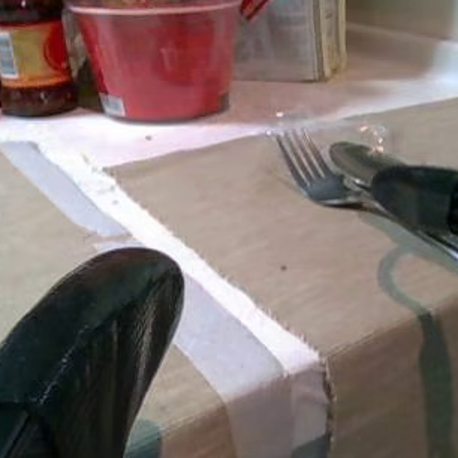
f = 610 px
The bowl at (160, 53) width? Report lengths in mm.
about 108 mm
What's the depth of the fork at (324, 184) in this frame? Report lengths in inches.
about 13 in
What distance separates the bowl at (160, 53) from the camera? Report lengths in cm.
about 44 cm
